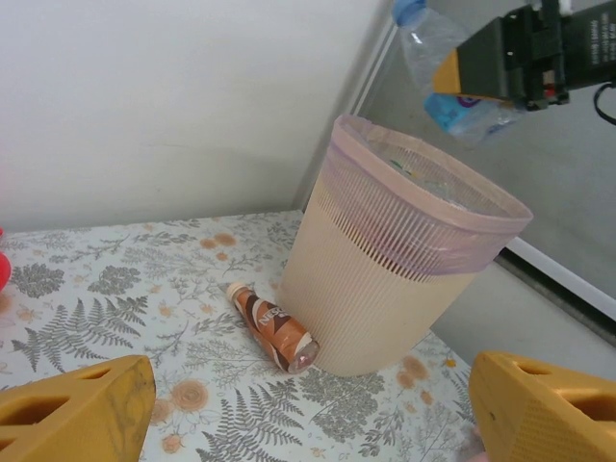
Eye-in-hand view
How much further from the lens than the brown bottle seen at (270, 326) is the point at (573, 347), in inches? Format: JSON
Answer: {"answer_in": 7.1}
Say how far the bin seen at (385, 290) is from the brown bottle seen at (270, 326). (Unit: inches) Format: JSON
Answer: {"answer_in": 6.3}
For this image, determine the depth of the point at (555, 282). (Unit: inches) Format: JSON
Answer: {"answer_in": 27.0}
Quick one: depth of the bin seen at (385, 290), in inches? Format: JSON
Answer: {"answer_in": 17.7}
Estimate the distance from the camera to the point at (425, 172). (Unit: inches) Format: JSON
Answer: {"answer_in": 24.7}
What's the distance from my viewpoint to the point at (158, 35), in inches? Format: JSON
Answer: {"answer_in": 21.4}
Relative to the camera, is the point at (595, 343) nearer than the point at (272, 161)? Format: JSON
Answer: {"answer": true}
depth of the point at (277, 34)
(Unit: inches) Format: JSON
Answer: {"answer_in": 26.3}
